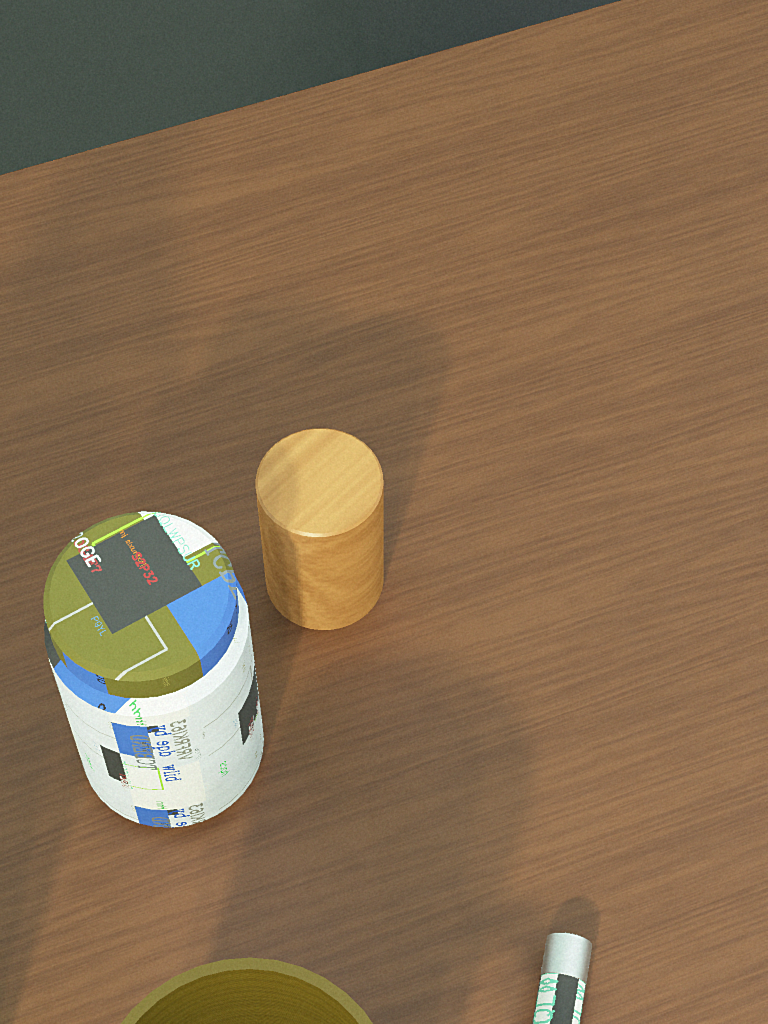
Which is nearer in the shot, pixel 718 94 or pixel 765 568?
pixel 765 568

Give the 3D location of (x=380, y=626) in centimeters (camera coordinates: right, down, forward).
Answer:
(-0.1, 3.9, 69.3)

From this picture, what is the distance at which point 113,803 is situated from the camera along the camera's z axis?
64.5 cm

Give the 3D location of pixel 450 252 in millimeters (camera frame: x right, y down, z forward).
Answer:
(26, -100, 775)

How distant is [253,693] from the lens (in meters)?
0.620

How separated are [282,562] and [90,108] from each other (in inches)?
44.71

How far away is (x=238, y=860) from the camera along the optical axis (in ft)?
2.131

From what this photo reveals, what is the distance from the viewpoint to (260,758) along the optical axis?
2.164ft

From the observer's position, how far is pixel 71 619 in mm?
570

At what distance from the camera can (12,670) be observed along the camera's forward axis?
0.684m

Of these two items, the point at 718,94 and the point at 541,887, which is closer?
the point at 541,887

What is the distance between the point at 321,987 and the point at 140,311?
0.325 metres

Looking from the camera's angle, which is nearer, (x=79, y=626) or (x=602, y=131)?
(x=79, y=626)

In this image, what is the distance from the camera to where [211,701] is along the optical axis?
1.919 ft

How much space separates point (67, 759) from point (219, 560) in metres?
0.125

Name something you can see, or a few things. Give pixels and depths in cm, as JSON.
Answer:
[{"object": "cylinder", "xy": [321, 527], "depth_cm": 63.7}, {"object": "battery", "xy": [562, 979], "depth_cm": 61.5}]

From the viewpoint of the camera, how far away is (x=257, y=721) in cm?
63.9

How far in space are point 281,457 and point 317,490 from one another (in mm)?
17
